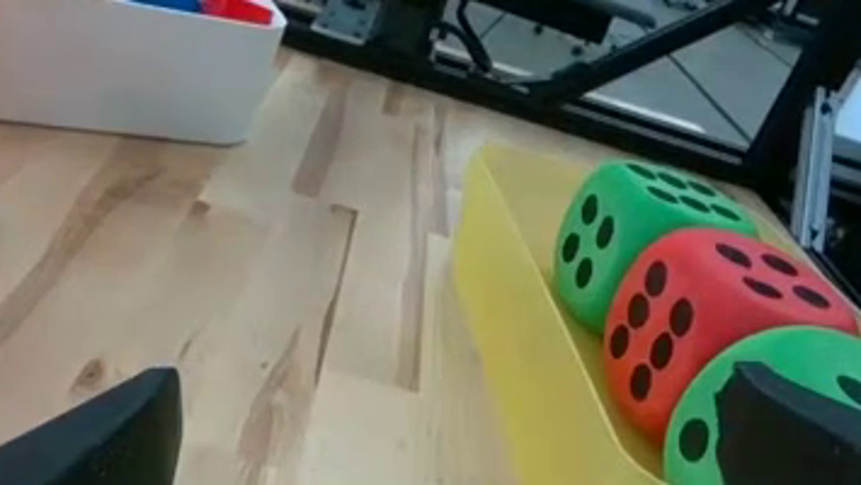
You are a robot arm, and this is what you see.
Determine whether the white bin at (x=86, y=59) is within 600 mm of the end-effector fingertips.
Yep
